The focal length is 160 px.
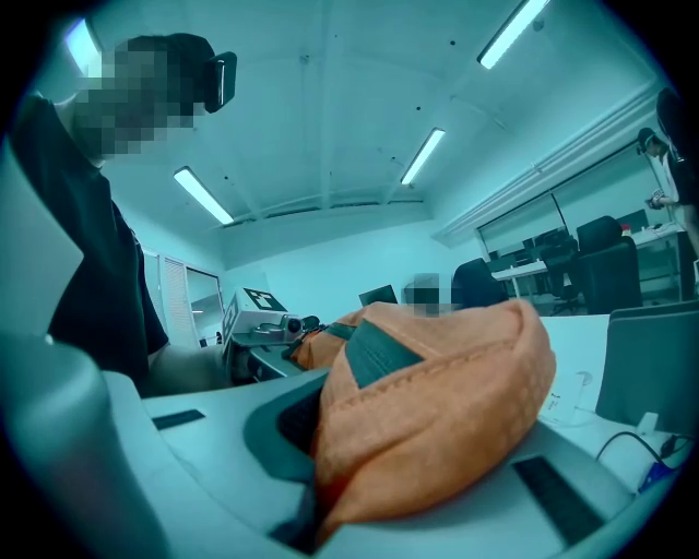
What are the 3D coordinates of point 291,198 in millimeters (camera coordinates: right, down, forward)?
(-1237, -1738, 3030)

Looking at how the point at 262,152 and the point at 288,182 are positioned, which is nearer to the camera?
the point at 262,152

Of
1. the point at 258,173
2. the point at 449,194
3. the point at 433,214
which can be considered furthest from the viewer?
the point at 433,214

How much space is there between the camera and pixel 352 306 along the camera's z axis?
3032 mm

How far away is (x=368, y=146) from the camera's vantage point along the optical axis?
2244mm

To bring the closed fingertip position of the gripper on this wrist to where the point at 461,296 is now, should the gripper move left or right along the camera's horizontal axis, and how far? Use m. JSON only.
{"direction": "right", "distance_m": 0.927}

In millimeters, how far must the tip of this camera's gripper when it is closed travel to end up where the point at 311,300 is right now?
2972

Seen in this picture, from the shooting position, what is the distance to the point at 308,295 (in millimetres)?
2992

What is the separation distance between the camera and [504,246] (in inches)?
103.28

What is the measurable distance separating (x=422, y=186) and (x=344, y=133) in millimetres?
2382

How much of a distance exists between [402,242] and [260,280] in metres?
3.042

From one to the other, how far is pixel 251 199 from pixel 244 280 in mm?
1540

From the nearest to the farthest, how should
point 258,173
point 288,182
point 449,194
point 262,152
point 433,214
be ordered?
point 262,152 → point 258,173 → point 288,182 → point 449,194 → point 433,214

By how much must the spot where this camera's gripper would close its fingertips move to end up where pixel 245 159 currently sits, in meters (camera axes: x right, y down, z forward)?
(-1.537, -1.844, 1.706)

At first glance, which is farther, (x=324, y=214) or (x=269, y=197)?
(x=324, y=214)

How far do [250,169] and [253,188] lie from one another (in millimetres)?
426

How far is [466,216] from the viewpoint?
8.890 ft

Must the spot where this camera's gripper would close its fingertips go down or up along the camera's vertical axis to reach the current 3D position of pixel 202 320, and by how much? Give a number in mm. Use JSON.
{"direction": "down", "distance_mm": 590}

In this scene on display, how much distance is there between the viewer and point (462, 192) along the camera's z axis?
278.4 centimetres

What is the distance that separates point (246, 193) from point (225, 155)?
2.632 feet

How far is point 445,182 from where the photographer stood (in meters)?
3.082

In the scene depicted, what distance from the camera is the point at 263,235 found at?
10.446 feet

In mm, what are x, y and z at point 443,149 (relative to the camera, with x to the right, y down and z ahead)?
(1712, -2507, 2334)

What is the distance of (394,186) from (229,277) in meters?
3.865

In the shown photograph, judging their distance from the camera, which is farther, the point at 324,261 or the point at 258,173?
the point at 324,261

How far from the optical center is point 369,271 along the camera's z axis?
3.237 m

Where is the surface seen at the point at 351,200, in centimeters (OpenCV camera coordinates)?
(-1.8, -193.7, 360.2)
